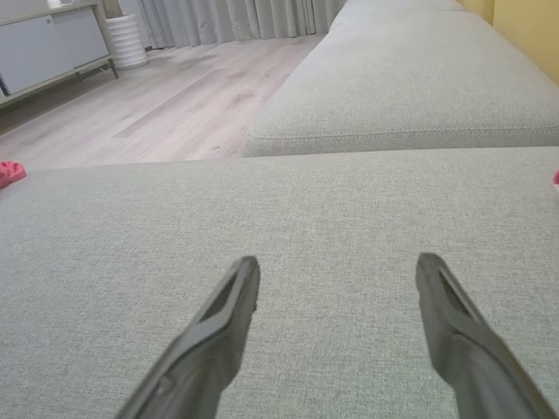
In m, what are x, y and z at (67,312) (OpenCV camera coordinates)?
(-0.143, 0.070, 0.280)

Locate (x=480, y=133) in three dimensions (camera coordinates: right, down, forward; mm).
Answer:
(290, -112, 540)

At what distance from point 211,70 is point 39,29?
97.9cm

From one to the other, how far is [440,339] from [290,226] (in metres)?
0.235

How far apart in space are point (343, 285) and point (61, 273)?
0.220 metres

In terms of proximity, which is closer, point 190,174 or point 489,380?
point 489,380

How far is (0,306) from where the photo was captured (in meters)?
0.302

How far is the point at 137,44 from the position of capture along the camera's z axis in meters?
3.319

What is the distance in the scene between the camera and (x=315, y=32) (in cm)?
358.2

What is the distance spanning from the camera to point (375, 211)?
31.1 centimetres

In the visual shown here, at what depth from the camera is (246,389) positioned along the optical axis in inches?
7.96

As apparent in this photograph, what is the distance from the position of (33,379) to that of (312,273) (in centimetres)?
17.6

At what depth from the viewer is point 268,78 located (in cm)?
240.8

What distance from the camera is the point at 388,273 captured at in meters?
0.248

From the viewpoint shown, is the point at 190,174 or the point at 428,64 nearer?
the point at 190,174

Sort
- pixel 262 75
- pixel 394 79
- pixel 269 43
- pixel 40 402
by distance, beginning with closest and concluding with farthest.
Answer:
pixel 40 402
pixel 394 79
pixel 262 75
pixel 269 43

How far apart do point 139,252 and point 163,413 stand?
26.9cm

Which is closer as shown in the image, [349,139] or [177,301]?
[177,301]

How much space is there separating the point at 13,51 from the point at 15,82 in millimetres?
160

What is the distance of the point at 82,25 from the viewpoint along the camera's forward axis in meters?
2.744

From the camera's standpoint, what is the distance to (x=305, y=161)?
0.442m

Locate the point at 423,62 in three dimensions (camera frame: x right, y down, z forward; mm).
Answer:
(281, -289, 754)

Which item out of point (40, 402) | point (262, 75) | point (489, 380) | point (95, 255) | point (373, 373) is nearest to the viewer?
point (489, 380)
